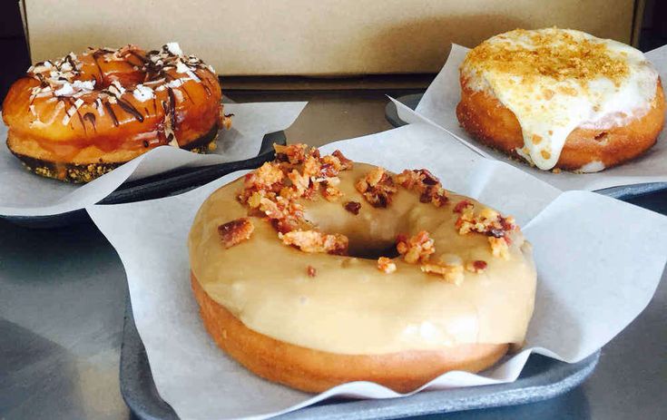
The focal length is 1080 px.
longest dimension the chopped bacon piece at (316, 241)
2.0 centimetres
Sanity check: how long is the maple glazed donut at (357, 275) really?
9.6 centimetres
